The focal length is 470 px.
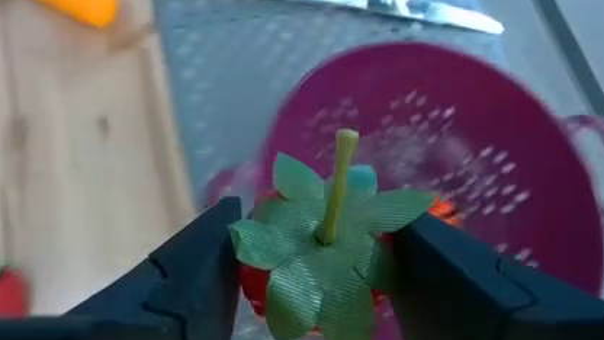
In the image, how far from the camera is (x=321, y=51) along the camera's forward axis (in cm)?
29.2

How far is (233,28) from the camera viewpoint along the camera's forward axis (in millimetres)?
284

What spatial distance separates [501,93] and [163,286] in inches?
8.18

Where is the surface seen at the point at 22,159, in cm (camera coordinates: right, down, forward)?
(-22.5, -0.9, 36.6)

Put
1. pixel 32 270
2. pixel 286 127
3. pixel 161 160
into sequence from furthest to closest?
pixel 161 160, pixel 32 270, pixel 286 127

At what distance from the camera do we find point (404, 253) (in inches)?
3.57

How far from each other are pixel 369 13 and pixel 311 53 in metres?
0.051

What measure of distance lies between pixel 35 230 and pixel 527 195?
33.7 cm

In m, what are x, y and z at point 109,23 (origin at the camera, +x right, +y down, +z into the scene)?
(-0.176, -0.134, 0.415)

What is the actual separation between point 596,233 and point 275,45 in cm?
19.2

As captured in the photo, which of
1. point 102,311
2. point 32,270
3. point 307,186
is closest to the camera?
point 102,311

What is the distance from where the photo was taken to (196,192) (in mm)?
251

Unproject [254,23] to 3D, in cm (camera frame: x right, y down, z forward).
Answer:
(-3.0, -9.1, 28.8)

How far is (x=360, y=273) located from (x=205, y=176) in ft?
0.571

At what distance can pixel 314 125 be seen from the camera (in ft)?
0.690

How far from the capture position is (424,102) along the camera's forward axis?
238mm

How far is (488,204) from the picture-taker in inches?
9.88

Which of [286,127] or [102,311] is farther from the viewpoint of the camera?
[286,127]

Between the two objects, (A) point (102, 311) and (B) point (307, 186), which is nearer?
(A) point (102, 311)

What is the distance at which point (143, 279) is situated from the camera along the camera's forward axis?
0.067 metres

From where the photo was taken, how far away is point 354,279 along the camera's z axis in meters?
0.092

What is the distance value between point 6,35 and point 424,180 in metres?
0.375

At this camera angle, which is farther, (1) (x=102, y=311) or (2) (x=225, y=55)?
(2) (x=225, y=55)
